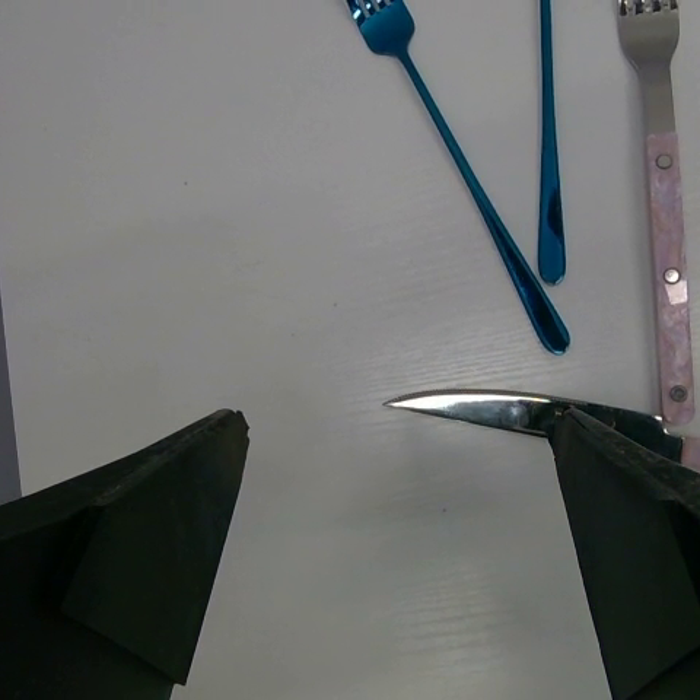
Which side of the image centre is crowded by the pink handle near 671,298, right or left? right
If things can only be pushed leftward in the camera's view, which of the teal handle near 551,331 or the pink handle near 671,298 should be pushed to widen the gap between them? the teal handle
